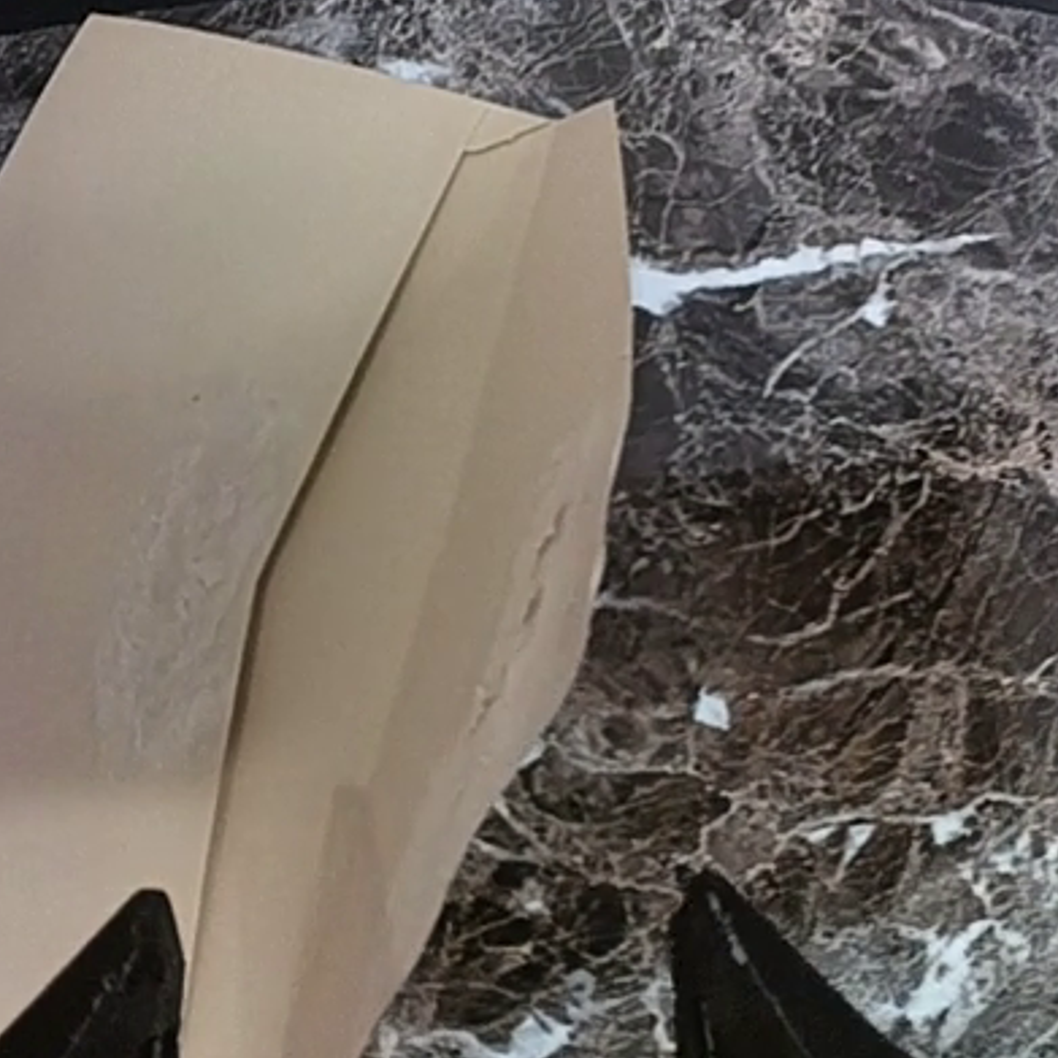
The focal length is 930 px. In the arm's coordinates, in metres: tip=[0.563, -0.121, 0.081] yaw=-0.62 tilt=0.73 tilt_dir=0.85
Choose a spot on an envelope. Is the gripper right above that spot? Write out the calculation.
Envelope: at (207, 599)
Where the gripper would land: (397, 858)
Offset right in the image ≈ -0.034 m
Offset up in the image ≈ 0.046 m
Image right, in the arm's axes = (cos(yaw), sin(yaw)) = (cos(-0.62), sin(-0.62)) = (0.814, -0.581)
Image up, in the arm's axes = (-sin(yaw), cos(yaw)) = (0.581, 0.814)
Move = offset right × image right + offset up × image up = -0.034 × (0.814, -0.581) + 0.046 × (0.581, 0.814) = (-0.001, 0.057) m
Target = tip + move = (0.563, -0.121) + (-0.001, 0.057) = (0.562, -0.064) m
Length of the move = √((-0.001)² + 0.057²) = 0.057 m
Lined up (within 0.02 m)? 0.057 ≥ 0.02, so no
